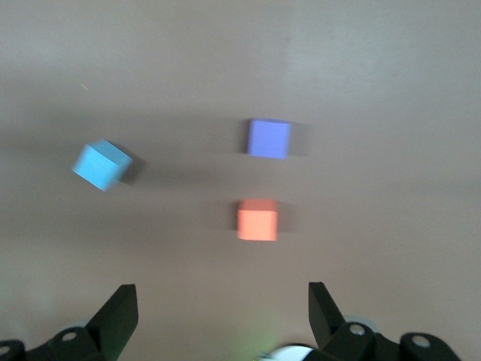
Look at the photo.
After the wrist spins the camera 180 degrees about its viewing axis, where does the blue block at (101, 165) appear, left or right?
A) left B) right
B)
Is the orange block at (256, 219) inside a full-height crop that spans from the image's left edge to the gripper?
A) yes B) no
B)
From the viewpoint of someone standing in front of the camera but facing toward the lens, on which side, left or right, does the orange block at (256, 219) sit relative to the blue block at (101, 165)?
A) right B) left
B)
